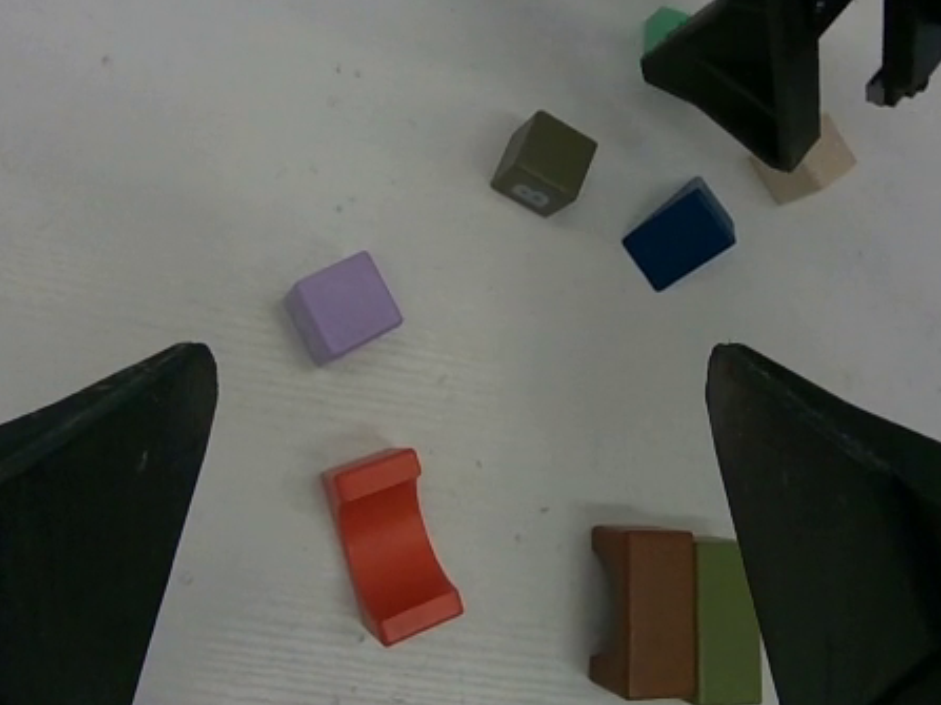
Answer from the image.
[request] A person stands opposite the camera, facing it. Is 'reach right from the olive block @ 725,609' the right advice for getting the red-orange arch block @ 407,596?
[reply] yes
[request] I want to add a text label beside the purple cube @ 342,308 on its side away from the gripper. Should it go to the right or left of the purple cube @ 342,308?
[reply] left
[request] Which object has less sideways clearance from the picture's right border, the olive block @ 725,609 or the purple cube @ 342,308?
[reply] the olive block
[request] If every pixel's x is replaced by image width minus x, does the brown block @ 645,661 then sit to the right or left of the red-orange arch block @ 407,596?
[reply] left
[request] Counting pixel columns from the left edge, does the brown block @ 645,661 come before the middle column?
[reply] no
